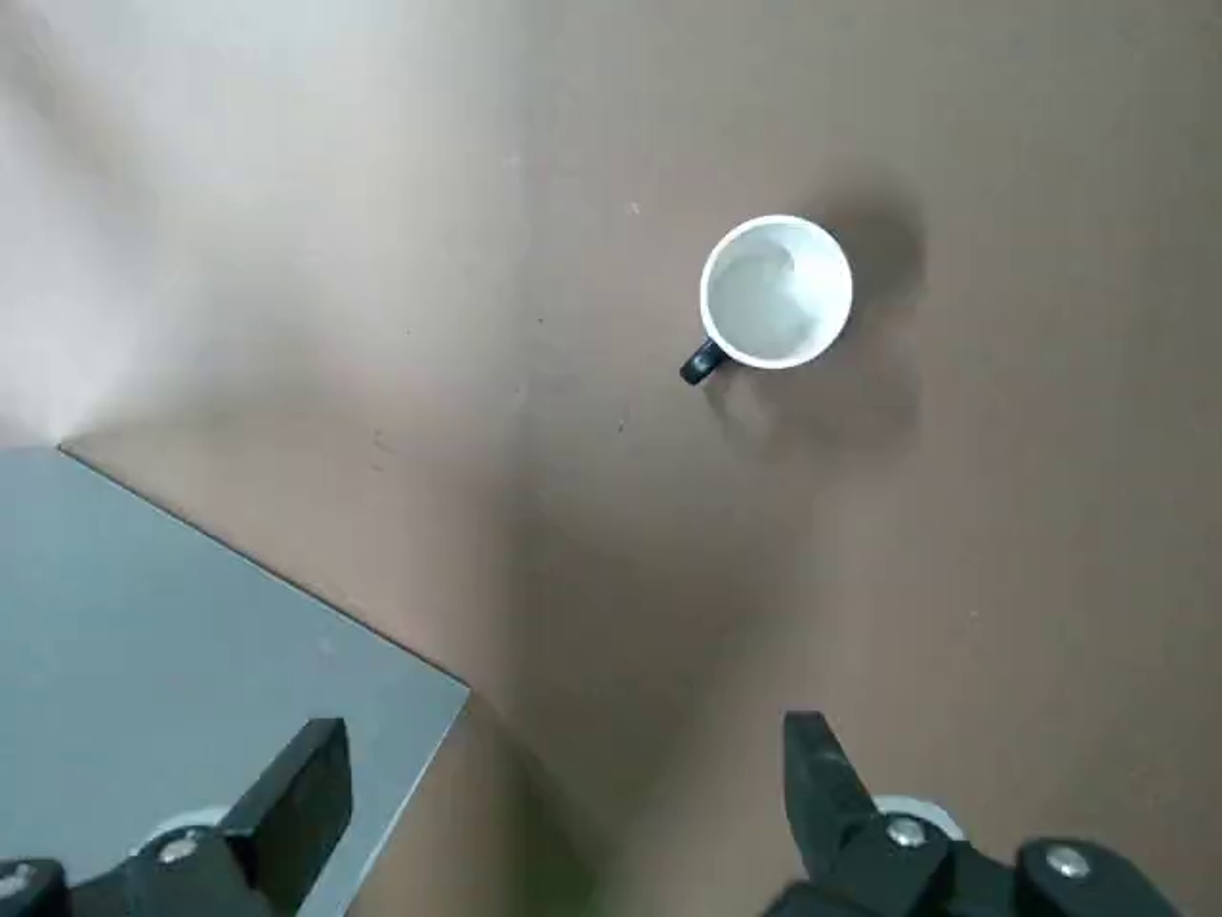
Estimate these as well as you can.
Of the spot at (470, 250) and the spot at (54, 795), the spot at (470, 250) is lower.
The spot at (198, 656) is 142 mm above the table.
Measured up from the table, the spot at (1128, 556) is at 0 mm.
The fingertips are 417 mm off the table.
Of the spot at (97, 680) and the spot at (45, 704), the spot at (45, 704) is higher.
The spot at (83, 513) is 67 mm above the table.
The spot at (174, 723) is 201 mm above the table.
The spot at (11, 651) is 213 mm above the table.
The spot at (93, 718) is 226 mm above the table.
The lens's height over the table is 565 mm.
